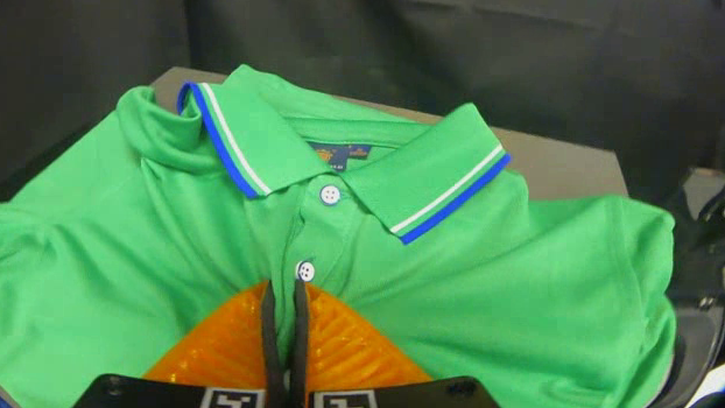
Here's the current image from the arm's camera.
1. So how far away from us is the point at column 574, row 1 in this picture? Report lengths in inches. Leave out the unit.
22.2
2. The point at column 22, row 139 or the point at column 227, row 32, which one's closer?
point at column 22, row 139
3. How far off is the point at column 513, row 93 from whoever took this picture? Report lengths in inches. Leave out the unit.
29.0
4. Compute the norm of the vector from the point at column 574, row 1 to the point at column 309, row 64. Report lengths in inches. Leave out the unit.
23.1
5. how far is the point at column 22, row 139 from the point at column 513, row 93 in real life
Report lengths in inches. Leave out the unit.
37.7
